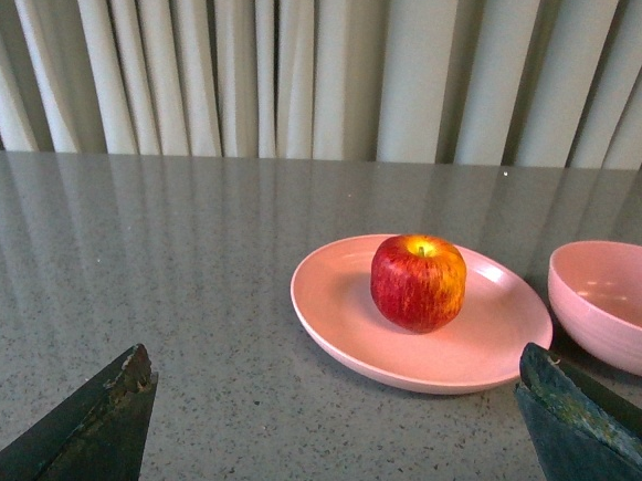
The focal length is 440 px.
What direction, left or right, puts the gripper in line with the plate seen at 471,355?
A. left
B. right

B. right

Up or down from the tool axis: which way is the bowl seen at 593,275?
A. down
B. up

A. down

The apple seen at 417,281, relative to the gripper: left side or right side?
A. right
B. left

A. right

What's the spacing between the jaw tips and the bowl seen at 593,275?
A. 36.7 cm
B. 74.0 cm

A. 36.7 cm

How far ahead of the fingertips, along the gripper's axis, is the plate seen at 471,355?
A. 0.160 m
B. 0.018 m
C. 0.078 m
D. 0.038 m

A. 0.160 m

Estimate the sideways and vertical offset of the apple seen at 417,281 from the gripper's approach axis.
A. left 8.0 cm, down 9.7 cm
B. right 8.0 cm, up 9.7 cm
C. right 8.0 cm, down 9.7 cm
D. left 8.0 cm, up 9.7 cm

C. right 8.0 cm, down 9.7 cm

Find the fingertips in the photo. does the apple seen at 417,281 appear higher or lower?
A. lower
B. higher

B. higher

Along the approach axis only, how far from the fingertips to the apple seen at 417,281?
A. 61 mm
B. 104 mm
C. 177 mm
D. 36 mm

C. 177 mm

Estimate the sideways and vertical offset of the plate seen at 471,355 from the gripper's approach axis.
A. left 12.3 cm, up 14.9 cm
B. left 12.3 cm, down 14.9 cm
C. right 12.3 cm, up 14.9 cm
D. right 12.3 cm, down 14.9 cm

D. right 12.3 cm, down 14.9 cm

